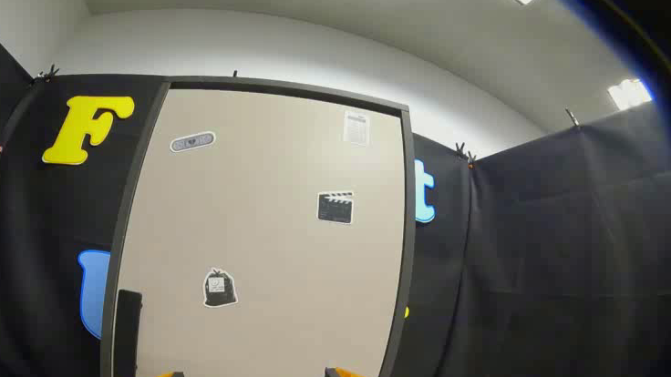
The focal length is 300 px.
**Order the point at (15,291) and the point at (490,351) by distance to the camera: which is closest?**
The point at (15,291)

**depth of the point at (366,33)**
137.4 cm

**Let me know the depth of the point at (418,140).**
117.1 cm

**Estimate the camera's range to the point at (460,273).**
100.3 cm

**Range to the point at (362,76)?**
124.4 cm

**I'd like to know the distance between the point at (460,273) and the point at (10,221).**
149.9 cm

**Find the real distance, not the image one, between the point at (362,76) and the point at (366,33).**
39.9 cm

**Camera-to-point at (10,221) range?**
46.0 cm

